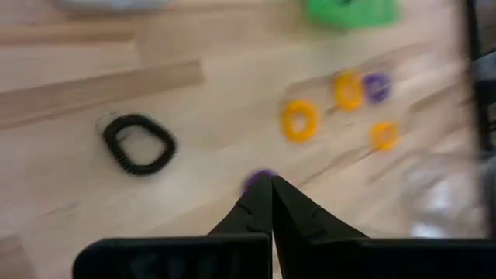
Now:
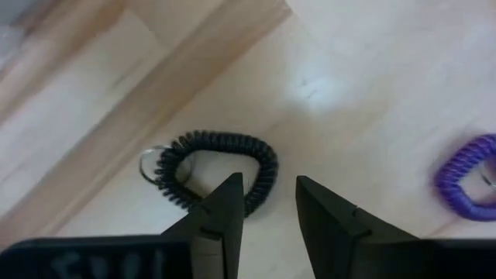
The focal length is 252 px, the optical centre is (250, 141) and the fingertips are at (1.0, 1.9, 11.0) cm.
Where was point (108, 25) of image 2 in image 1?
[116, 40]
